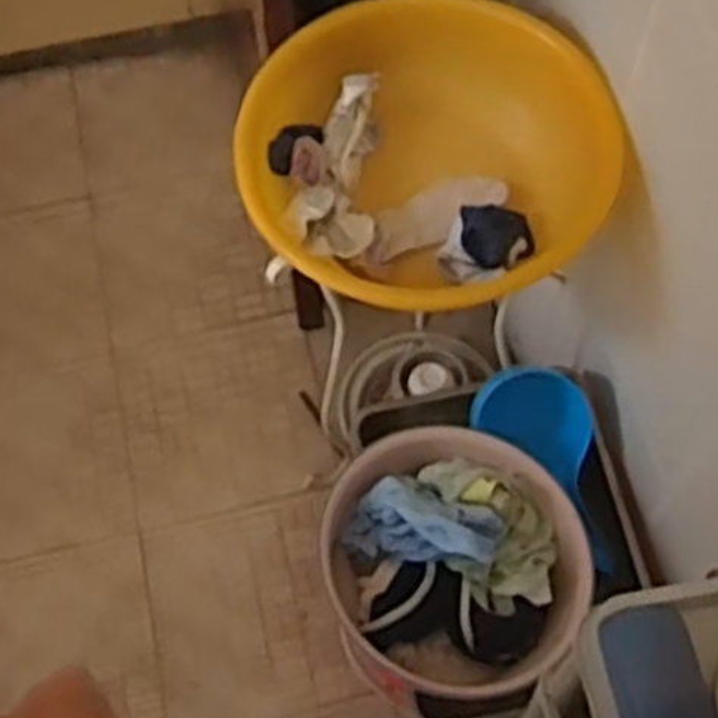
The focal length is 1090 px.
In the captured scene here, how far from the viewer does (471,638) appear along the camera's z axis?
1.151 m

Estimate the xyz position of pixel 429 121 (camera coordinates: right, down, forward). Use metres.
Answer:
(0.075, -0.252, 1.153)

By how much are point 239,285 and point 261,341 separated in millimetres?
110

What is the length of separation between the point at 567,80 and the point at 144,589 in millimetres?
952

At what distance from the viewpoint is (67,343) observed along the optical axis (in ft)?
5.845

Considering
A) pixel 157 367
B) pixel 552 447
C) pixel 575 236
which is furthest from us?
pixel 157 367

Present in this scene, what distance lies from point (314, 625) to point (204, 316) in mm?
533

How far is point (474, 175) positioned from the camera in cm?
115.3

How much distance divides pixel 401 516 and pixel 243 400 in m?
0.605

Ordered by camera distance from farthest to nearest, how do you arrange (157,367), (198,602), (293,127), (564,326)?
(157,367) > (198,602) > (564,326) > (293,127)

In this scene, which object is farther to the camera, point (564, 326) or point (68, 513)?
point (68, 513)

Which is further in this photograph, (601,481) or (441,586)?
(601,481)

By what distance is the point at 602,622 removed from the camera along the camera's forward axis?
0.622 m

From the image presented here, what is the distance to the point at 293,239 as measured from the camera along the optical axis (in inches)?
40.86

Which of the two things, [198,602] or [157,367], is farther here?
[157,367]

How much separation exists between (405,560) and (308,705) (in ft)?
1.408

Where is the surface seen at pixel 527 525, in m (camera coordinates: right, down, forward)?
(0.186, 0.184, 1.207)

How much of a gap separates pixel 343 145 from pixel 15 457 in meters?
0.865

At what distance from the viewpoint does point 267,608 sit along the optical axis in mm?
1568

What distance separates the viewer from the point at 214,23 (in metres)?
1.991

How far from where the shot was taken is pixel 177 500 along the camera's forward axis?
5.418 feet

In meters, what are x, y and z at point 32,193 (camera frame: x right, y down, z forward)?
(-0.572, -0.290, 1.907)

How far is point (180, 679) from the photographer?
5.010ft
